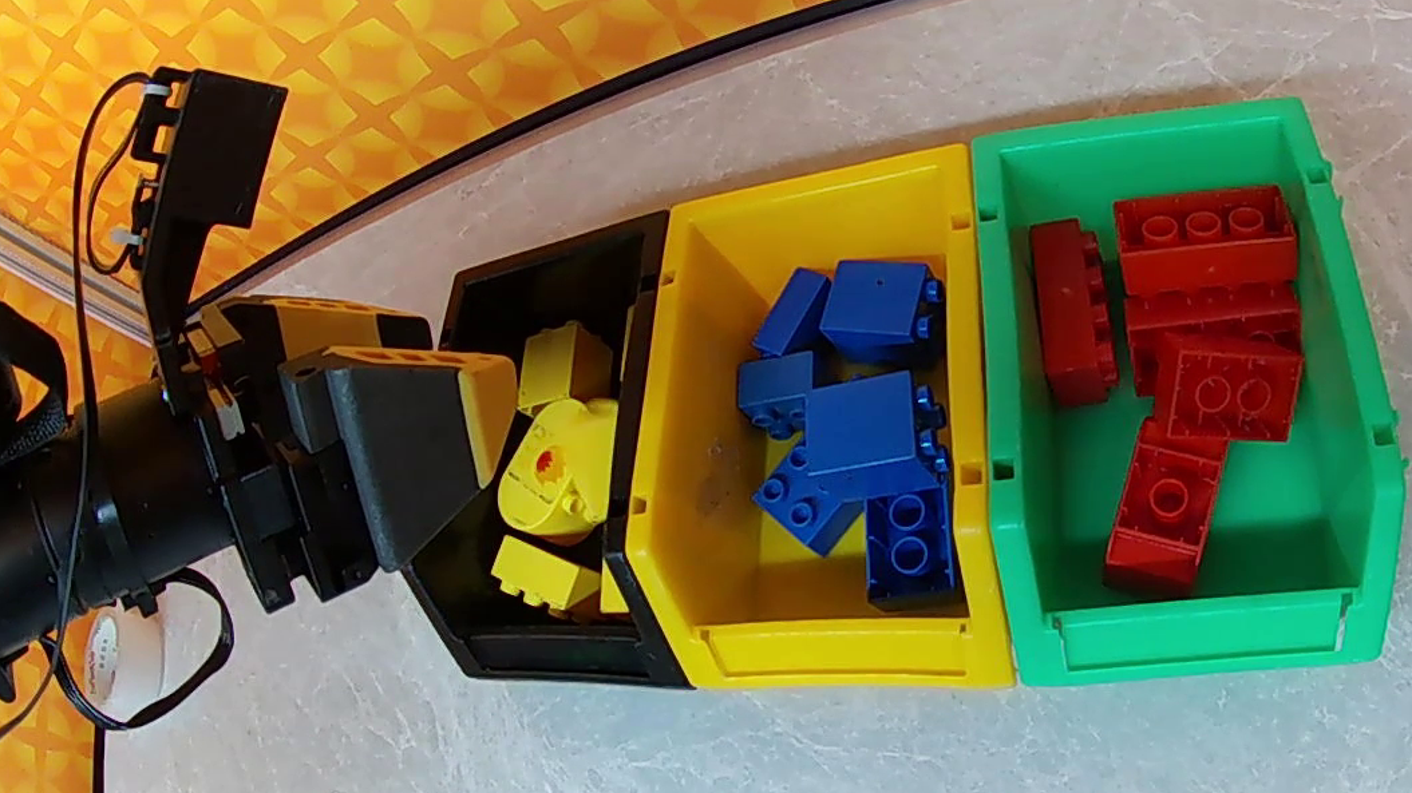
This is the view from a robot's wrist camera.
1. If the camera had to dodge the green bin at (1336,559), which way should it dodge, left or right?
left
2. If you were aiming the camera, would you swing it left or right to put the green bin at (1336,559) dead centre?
right
